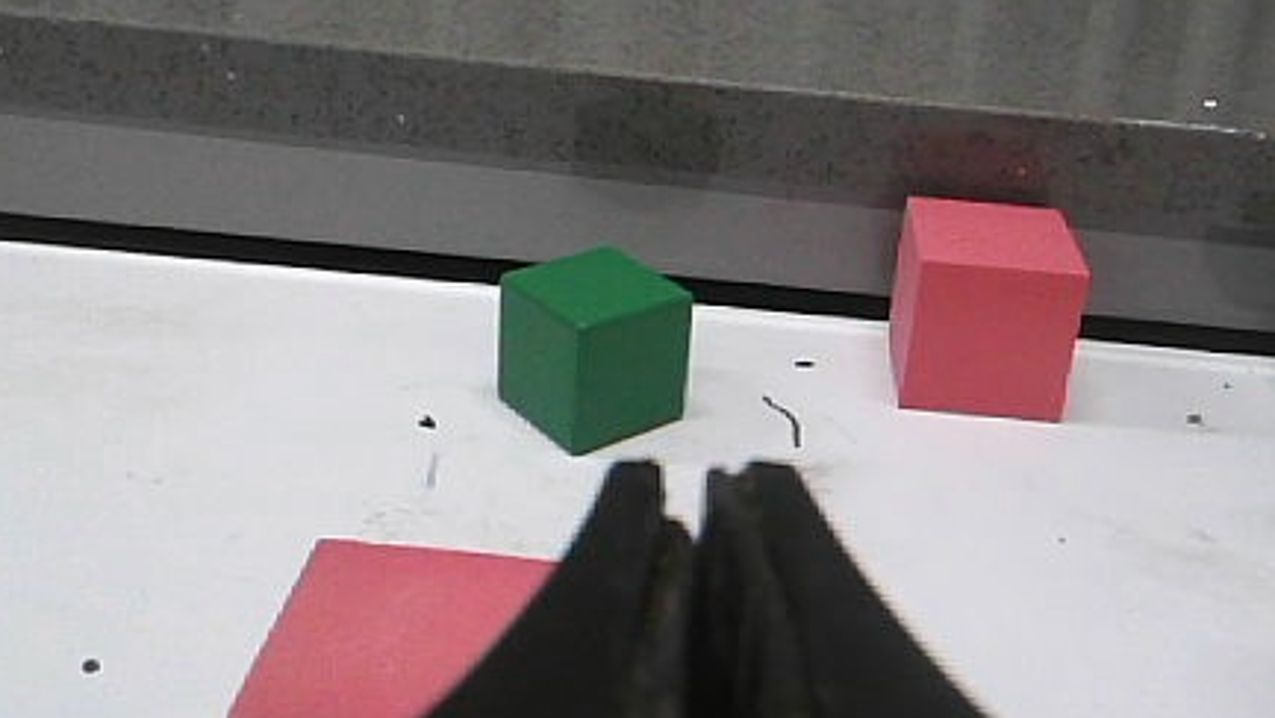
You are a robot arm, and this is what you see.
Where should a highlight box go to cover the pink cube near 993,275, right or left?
Right
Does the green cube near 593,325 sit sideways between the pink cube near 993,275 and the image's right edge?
No
